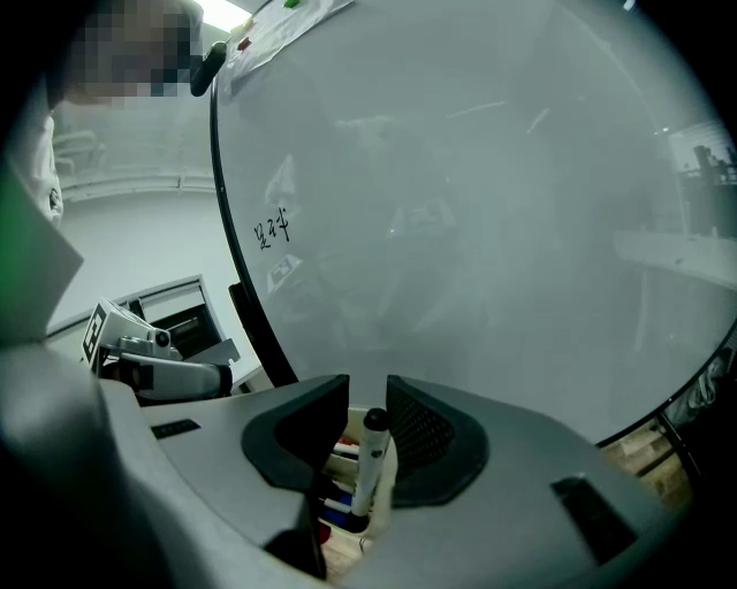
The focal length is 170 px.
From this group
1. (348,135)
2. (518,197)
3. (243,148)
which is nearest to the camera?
(518,197)

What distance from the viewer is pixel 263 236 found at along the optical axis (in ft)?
0.480

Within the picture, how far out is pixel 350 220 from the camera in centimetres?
11.1

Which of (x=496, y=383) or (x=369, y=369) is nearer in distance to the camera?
(x=496, y=383)

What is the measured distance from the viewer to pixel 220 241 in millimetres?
1751

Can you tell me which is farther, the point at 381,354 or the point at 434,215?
the point at 381,354

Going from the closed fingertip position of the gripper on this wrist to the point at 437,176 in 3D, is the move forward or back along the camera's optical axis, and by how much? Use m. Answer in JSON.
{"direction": "back", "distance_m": 0.023}

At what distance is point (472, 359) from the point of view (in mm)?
103

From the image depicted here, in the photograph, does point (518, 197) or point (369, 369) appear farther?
point (369, 369)

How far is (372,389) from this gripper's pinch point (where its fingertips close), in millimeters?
54

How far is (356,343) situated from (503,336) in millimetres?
106

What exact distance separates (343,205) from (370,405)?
17.8 cm

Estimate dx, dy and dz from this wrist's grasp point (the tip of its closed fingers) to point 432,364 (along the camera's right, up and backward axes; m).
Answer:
(0.056, -0.001, -0.015)

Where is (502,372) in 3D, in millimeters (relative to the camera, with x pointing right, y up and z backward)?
(93, -55, -97)

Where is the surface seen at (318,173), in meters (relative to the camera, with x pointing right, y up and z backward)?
(-0.036, 0.087, -0.109)

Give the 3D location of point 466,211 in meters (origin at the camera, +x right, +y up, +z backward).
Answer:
(0.055, 0.045, -0.083)

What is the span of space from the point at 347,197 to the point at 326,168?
0.029m

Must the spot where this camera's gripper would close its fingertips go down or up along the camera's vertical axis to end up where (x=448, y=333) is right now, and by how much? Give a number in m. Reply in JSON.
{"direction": "up", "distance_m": 0.027}

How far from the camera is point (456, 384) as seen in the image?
0.124 meters

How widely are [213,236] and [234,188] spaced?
2.405 meters

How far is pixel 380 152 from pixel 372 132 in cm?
1.6

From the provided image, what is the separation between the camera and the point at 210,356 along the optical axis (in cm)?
132.2

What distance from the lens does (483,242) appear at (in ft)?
0.277

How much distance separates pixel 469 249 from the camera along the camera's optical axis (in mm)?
89

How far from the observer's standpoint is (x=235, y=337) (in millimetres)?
1671

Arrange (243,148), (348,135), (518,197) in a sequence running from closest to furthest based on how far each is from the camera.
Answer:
(518,197) → (348,135) → (243,148)

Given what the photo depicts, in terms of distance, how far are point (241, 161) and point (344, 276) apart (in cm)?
17.5
